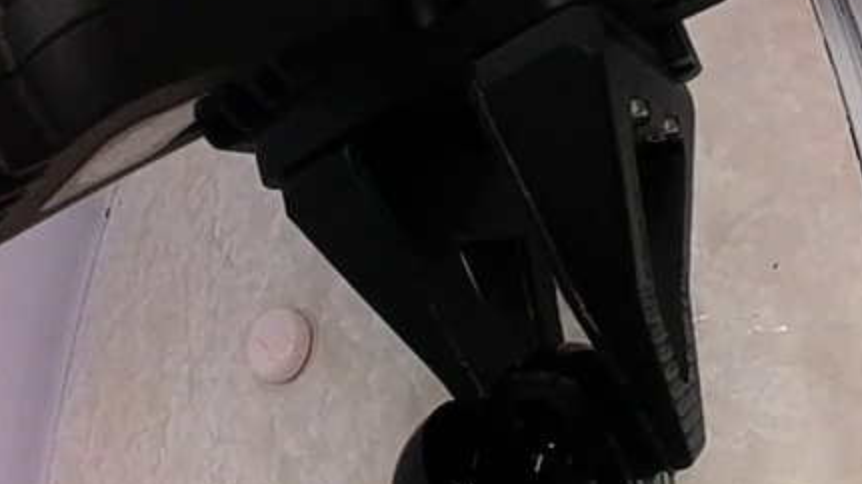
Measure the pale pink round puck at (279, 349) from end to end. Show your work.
True size ≈ 5.0 cm
Endpoints: (275, 385), (285, 307)
Apparent size = √((285 - 275)² + (385 - 307)²) = 79 px
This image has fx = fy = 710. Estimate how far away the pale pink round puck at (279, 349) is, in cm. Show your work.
Depth = focal length · true size / apparent size = 710 · 5.0 / 79 = 44.9 cm
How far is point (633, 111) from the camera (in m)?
0.112
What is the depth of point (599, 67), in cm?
9.8
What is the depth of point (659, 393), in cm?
11.1
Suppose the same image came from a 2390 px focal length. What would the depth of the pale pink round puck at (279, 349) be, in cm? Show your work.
Depth = focal length · true size / apparent size = 2390 · 5.0 / 79 = 151.3 cm
